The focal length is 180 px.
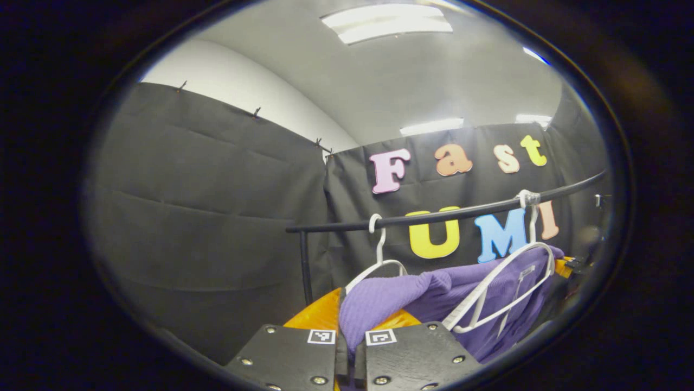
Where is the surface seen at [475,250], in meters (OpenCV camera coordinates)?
(0.650, 0.295, 0.655)

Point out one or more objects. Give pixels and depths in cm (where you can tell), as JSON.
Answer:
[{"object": "purple knit garment", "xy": [434, 295]}, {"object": "white hanger", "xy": [505, 293]}, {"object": "black rail", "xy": [445, 215], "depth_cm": 23.6}]

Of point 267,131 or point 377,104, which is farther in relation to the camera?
point 377,104

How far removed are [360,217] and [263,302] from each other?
0.817 m

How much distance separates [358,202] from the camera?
1.152m

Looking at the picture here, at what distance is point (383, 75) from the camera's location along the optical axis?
172.0 cm

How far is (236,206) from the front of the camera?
704 mm

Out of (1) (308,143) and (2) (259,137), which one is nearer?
(2) (259,137)

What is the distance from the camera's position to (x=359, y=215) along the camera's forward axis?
1123mm

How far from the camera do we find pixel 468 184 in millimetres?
809

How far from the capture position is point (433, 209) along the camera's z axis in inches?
34.79

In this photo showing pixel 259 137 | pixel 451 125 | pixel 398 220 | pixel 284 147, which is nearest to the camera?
pixel 398 220

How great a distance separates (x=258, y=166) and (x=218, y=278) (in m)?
0.697

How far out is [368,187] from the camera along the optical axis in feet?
3.820

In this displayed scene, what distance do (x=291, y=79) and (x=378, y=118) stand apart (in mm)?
1597

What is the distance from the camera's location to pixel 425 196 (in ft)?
3.093

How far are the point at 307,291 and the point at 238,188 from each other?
0.658m

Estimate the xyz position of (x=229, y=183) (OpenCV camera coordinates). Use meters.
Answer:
(-0.565, -0.079, 0.701)
